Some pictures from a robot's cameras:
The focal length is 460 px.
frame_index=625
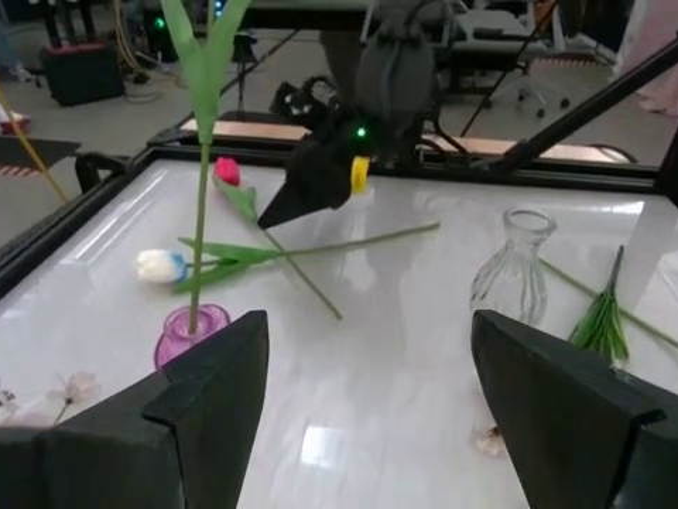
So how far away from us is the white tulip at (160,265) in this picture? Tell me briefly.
Looks like 42.9 cm.
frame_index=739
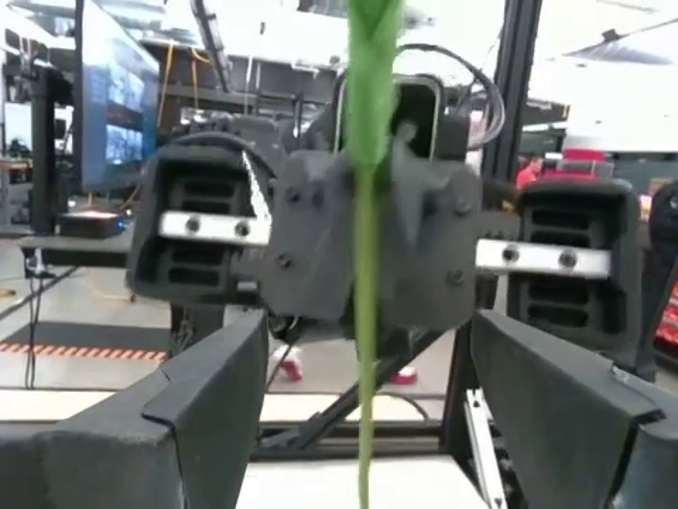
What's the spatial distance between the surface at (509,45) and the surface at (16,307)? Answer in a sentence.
It's about 397.2 cm.
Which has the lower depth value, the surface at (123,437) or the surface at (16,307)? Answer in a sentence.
It looks like the surface at (123,437) is nearer.
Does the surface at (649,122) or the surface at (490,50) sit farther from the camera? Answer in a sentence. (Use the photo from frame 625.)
The surface at (649,122) is the farther one.
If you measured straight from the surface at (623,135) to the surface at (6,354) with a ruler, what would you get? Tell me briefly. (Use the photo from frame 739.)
Around 581.7 cm, point to point.
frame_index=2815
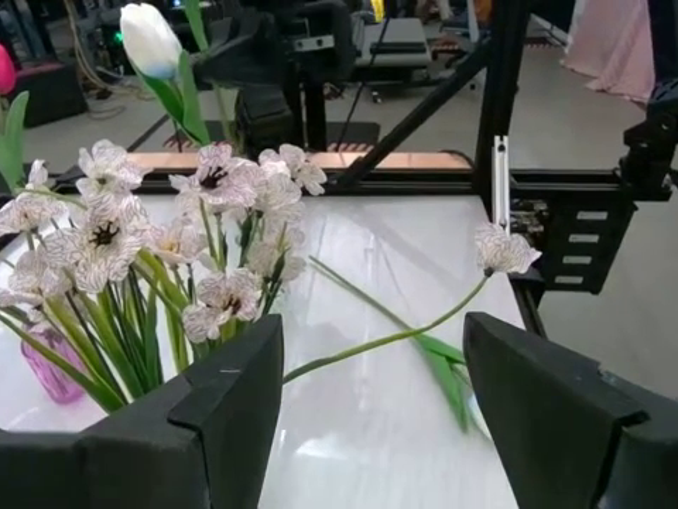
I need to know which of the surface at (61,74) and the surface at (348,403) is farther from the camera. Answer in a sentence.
My answer is the surface at (61,74).
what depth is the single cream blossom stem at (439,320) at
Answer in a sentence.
It's about 48.7 cm away.
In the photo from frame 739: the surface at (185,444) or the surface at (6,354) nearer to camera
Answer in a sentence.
The surface at (185,444) sits closer.
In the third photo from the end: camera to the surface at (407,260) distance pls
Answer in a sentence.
The camera is 49.2 cm from the surface at (407,260).
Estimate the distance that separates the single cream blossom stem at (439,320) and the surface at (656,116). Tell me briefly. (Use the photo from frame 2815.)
Roughly 49.0 cm in a straight line.
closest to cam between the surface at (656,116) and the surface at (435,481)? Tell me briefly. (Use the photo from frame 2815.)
the surface at (435,481)
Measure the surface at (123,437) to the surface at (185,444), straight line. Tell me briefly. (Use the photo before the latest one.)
Approximately 1.0 cm.
